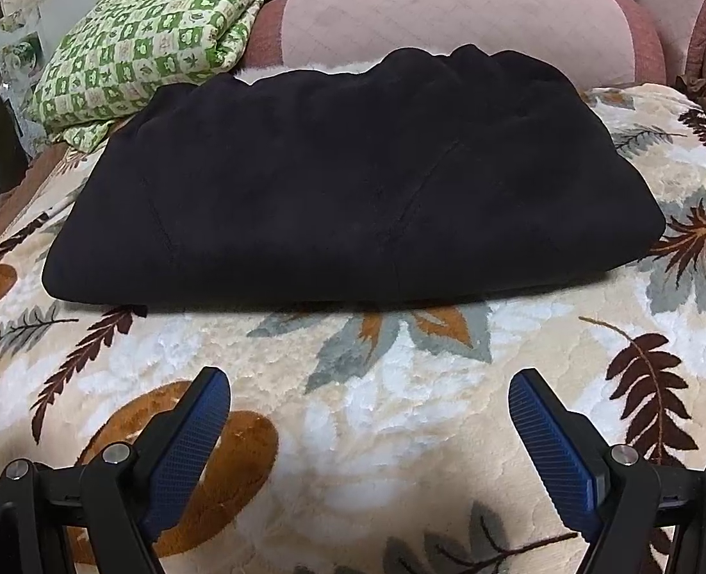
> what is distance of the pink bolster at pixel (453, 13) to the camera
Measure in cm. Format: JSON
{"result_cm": 50.6}
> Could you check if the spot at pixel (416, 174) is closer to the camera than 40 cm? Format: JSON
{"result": true}
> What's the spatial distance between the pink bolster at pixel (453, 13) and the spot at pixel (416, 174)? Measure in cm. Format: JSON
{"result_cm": 48.6}
